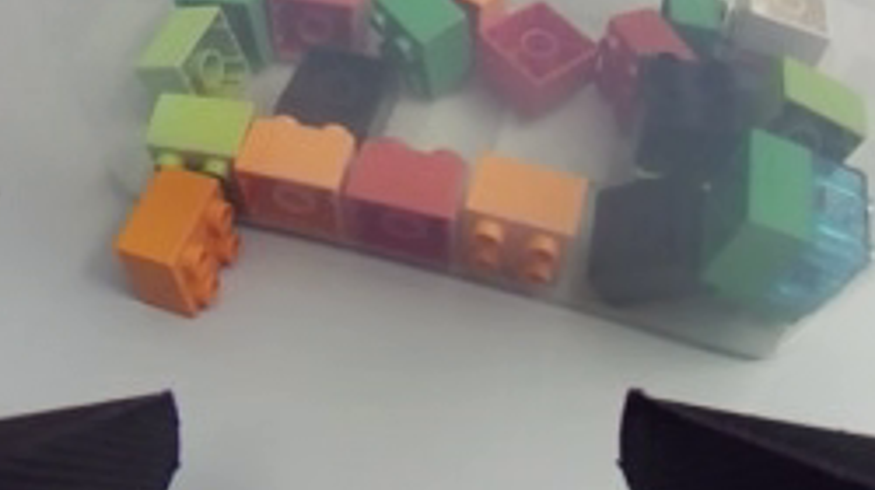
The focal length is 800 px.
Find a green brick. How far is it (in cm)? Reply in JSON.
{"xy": [421, 22], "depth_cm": 15.3}
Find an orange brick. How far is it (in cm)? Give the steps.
Pixel: (523, 197)
Opposite edges: (467, 208), (575, 235)
Span in pixels = sqrt((575 - 467)^2 + (235 - 208)^2) = 111 px
Physical span: about 2.9 cm
Depth = focal length * physical span / span in pixels = 800 * 2.9 / 111 = 20.9 cm
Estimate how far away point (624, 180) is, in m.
0.174
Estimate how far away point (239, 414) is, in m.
0.217
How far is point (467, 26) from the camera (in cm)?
15.0
